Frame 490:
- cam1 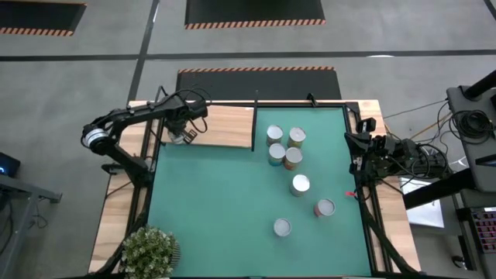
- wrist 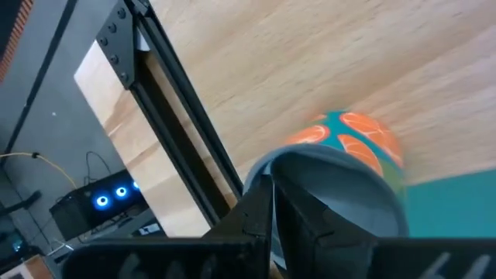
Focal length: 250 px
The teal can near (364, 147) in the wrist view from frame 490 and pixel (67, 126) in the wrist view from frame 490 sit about 2.54 m from each other.
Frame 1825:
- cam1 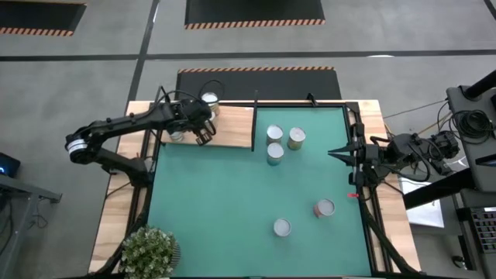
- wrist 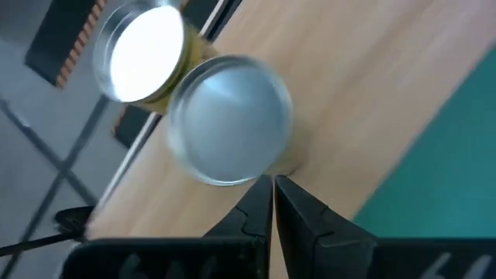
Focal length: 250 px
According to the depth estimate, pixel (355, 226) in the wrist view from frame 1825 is 0.06 m from the camera.
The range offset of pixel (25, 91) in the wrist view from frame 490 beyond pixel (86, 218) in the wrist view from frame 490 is 0.90 m.
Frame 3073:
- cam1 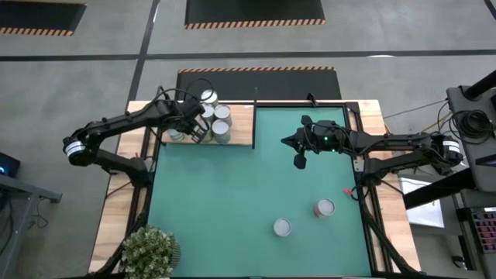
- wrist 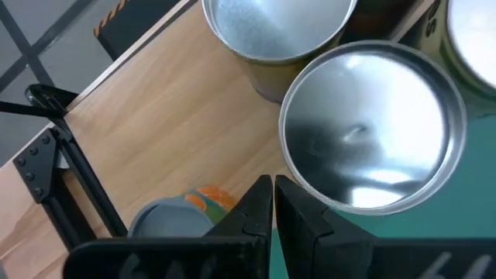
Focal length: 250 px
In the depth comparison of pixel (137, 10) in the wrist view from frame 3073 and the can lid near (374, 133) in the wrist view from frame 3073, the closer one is the can lid near (374, 133) in the wrist view from frame 3073.
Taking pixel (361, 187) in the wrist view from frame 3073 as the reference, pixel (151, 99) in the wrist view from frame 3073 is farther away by 0.11 m.
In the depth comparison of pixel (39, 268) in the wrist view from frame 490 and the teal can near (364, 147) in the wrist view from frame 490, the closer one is the teal can near (364, 147) in the wrist view from frame 490.
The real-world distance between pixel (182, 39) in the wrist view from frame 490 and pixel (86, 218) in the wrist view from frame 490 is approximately 1.56 m.
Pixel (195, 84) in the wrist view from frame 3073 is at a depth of 0.22 m.
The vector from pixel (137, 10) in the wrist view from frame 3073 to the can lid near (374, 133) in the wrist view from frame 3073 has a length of 1.42 m.
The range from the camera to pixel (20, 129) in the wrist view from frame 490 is 2.60 m.
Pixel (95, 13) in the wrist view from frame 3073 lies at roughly 1.27 m from the camera.
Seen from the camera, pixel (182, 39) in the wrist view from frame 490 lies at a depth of 0.17 m.
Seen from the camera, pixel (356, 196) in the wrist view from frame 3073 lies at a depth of 0.11 m.
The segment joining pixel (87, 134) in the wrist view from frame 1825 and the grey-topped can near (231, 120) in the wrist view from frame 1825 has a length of 1.68 m.
